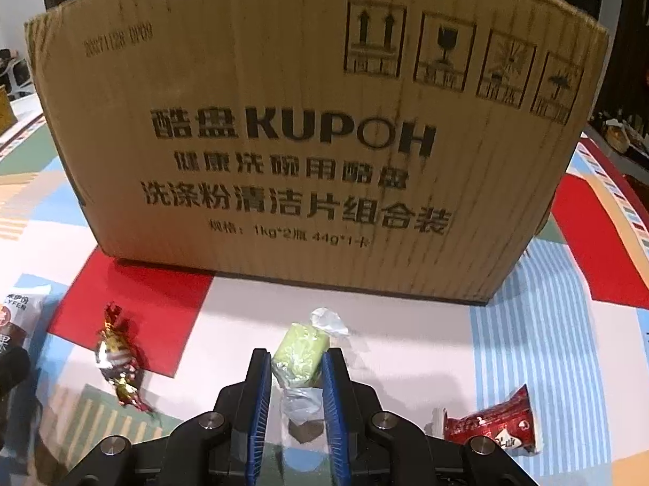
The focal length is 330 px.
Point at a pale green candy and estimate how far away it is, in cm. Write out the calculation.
Pixel: (301, 348)
Edges: (285, 384), (313, 326)
Size in the image = sqrt((313 - 285)^2 + (384 - 326)^2) = 64 px
Actual size: about 2.5 cm
Depth = focal length * actual size / size in the image = 330 * 2.5 / 64 = 12.9 cm
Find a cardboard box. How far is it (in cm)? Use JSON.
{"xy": [343, 117], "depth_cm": 9.9}
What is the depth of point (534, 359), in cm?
14.3
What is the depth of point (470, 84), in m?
0.080
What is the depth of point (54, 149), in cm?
31.7
